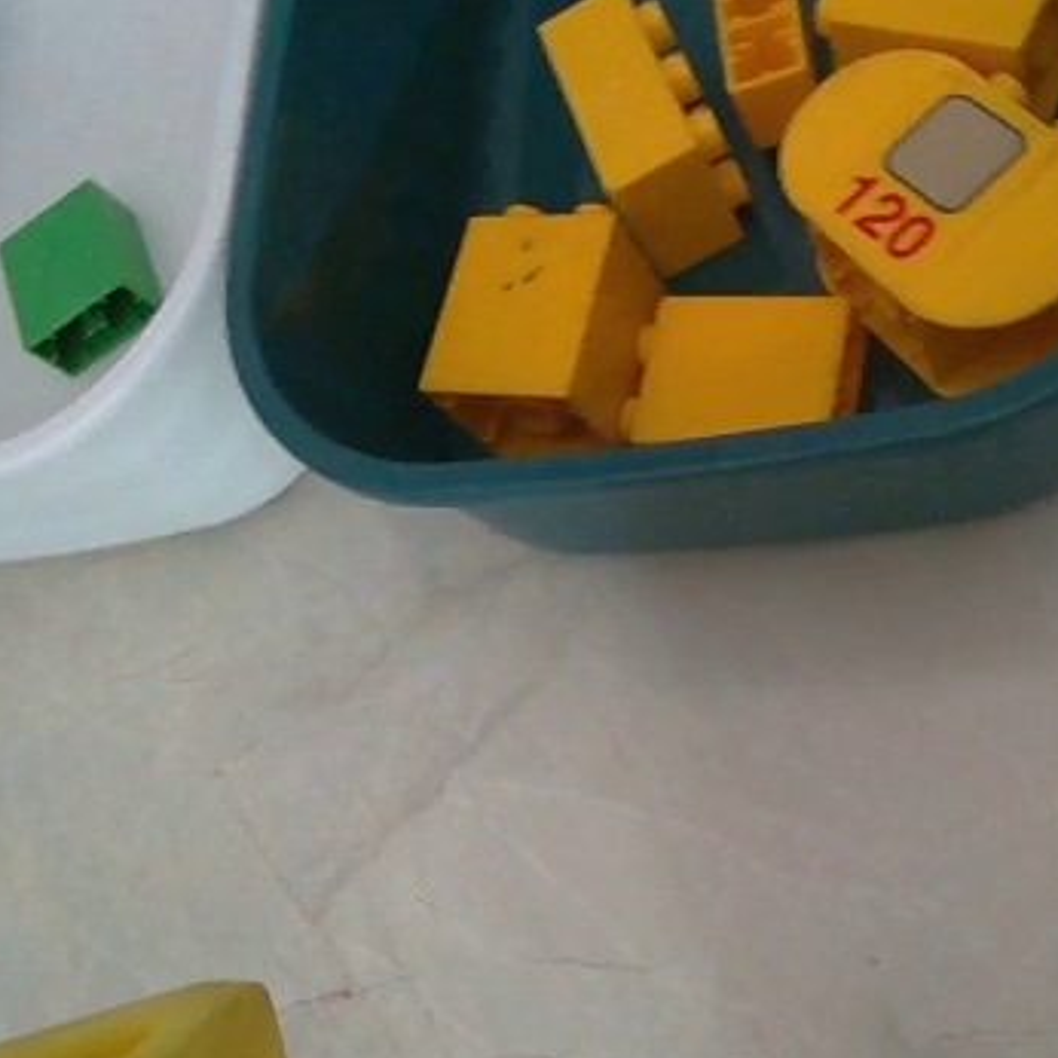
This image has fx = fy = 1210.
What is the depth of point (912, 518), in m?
0.21
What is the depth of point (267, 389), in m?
0.19
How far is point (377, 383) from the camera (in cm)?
22.8
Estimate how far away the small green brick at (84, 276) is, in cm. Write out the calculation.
True span ~ 3.6 cm
Opposite edges: (20, 324), (138, 236)
Span in the image = sqrt((138 - 20)**2 + (324 - 236)**2) = 147 px
Distance = focal length * true span / span in the image = 1210 * 3.6 / 147 = 29.6 cm
